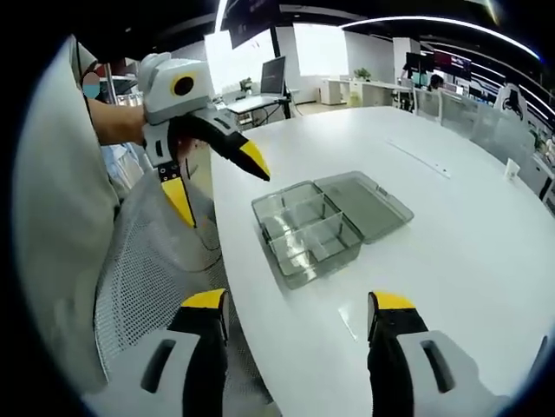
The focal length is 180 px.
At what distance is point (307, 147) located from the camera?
562 millimetres

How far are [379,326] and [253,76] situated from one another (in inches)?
174.38

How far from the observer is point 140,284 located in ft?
0.548

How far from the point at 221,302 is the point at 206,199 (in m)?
0.369

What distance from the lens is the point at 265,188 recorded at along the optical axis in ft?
1.372

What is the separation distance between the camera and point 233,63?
286.1cm

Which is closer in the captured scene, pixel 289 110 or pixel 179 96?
pixel 179 96

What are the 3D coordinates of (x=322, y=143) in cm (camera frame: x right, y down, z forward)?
(10.2, -22.5, 57.1)

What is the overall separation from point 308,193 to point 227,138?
0.645 ft

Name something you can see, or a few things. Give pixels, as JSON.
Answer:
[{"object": "clear greyish box", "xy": [324, 223]}, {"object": "bench", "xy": [451, 226]}]

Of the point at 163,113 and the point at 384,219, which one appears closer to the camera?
the point at 163,113

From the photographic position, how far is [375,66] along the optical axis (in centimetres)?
361.4

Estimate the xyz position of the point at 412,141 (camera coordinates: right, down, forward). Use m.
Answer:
(0.460, -0.268, 0.548)

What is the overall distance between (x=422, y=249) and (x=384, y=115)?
889mm

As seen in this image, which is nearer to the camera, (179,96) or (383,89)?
(179,96)

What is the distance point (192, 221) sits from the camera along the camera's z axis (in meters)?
0.136

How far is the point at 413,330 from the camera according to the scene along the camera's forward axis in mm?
57

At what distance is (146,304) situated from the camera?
0.510 feet
